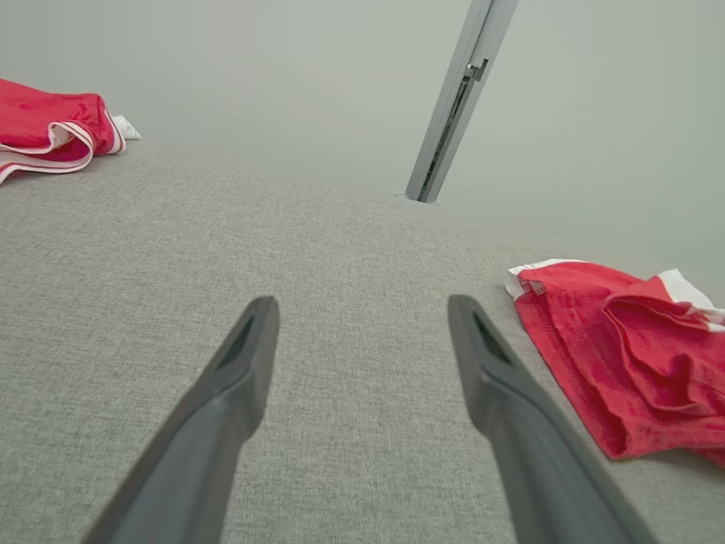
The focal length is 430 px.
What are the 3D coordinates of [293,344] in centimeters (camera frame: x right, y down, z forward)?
(-3.7, 3.9, 23.5)

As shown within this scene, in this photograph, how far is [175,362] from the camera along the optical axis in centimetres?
20.8

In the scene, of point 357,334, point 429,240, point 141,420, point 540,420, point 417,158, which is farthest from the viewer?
point 417,158

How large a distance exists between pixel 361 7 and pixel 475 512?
2.182 ft

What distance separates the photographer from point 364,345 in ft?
0.812

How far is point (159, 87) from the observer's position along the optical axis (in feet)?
2.218

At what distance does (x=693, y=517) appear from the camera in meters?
0.216

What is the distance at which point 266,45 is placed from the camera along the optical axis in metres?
0.648

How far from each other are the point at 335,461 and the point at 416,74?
0.649 metres

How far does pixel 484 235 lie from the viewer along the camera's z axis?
16.84 inches

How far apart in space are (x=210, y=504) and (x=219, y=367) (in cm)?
2.5

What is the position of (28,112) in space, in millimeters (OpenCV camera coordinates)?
(-260, -123, 324)

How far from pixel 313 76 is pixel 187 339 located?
1.895 ft

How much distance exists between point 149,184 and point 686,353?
38.3cm

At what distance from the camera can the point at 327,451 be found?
0.633 feet

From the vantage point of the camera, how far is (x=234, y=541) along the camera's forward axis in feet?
0.517

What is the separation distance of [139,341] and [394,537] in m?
0.145

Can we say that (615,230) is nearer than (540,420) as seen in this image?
No

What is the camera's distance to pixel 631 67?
0.691 metres

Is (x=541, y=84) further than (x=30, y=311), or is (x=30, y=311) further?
(x=541, y=84)

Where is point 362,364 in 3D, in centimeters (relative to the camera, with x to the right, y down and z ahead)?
(0.0, 5.0, 23.6)

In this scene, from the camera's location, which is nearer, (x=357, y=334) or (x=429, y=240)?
(x=357, y=334)

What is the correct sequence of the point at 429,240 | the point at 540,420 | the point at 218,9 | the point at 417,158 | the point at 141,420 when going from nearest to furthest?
the point at 540,420, the point at 141,420, the point at 429,240, the point at 218,9, the point at 417,158
